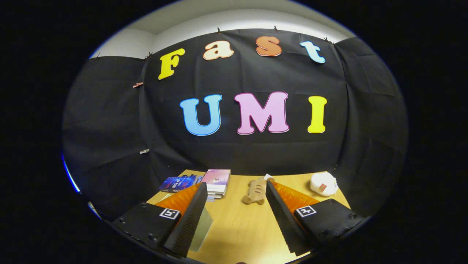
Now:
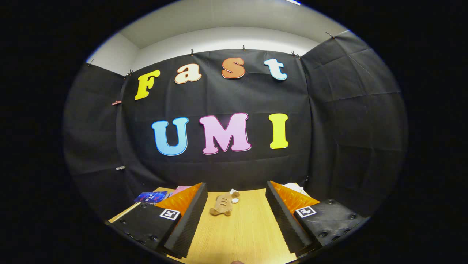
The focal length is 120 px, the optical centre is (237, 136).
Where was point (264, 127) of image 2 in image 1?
[303, 109]
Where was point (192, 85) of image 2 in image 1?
[224, 61]
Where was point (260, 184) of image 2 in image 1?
[296, 169]
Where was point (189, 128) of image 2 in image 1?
[222, 106]
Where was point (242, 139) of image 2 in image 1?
[281, 120]
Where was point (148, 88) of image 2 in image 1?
[173, 66]
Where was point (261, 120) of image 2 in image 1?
[301, 101]
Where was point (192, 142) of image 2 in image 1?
[226, 120]
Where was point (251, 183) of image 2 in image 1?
[286, 168]
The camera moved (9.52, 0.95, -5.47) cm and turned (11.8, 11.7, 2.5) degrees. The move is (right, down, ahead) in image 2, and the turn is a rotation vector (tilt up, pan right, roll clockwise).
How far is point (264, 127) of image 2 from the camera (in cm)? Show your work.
In image 1: (303, 109)
Lens distortion: too large to triangulate
Estimated depth ~ 90.4 cm
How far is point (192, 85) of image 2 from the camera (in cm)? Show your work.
In image 1: (224, 61)
Lens distortion: too large to triangulate
Estimated depth ~ 87.2 cm
